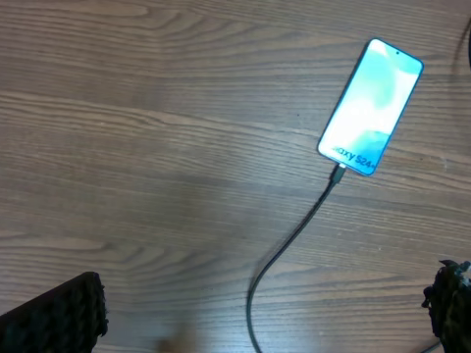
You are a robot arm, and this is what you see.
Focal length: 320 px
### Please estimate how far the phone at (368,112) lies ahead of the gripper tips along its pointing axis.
12.2 inches

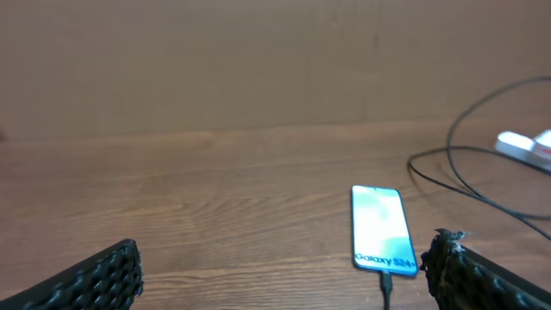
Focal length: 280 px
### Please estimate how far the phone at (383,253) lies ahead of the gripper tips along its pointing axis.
7.5 inches

